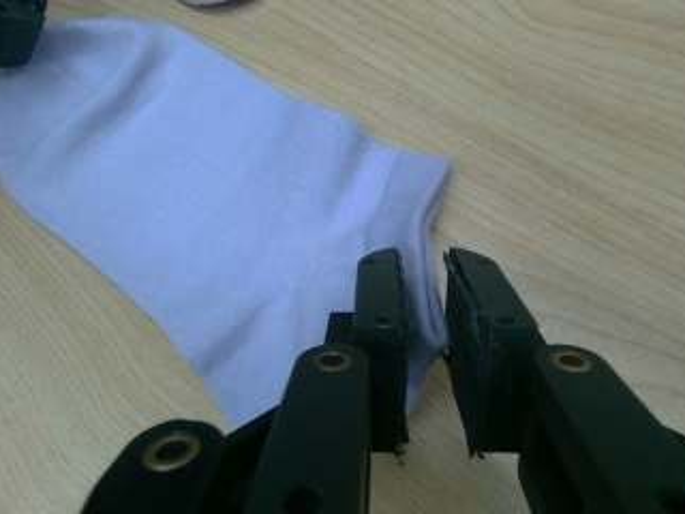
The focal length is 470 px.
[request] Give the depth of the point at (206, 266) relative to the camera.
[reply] about 13 centimetres
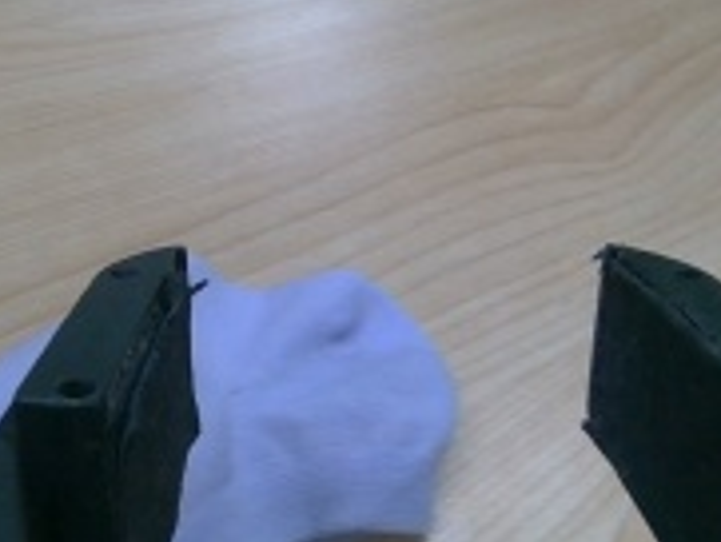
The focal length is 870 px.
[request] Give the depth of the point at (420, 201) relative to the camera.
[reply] about 25 centimetres
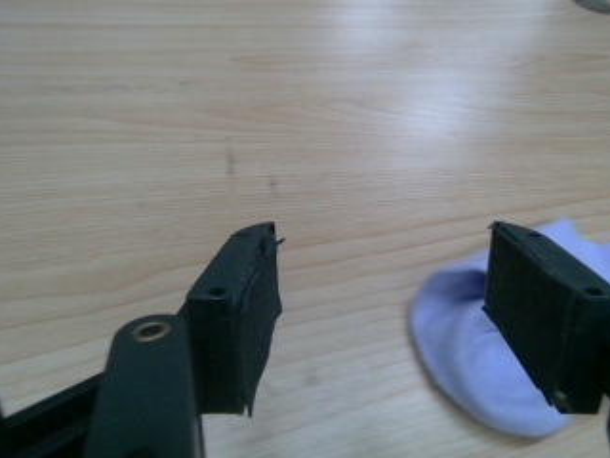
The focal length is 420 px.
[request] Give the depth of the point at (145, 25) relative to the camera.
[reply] about 30 centimetres
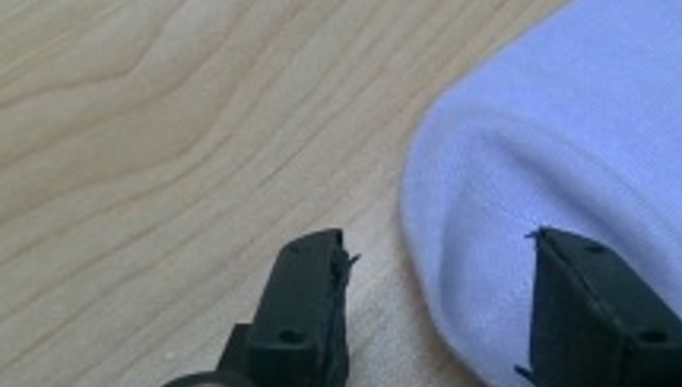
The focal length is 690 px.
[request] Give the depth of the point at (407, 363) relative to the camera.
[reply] about 12 centimetres
